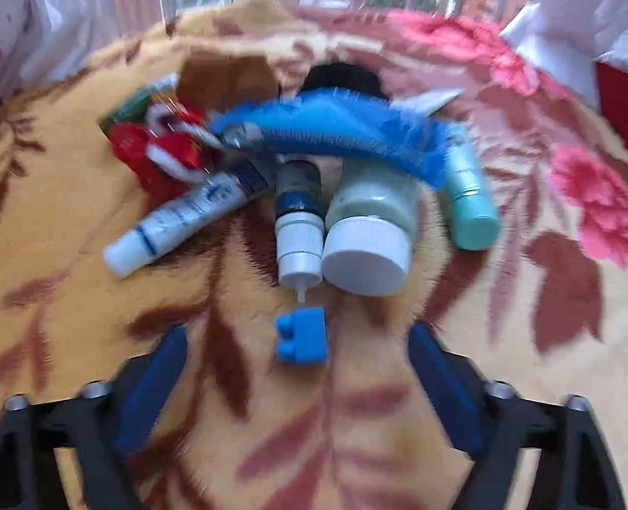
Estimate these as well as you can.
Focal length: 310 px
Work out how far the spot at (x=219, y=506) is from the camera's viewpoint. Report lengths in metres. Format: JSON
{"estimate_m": 0.086}
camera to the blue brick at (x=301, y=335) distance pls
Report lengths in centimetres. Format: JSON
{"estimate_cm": 11.2}
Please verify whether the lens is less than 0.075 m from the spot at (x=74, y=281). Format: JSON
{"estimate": false}
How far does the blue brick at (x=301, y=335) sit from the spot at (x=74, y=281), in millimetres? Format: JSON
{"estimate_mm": 119}
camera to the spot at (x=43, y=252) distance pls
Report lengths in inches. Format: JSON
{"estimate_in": 5.1}
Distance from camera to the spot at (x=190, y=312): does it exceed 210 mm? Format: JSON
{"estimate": false}
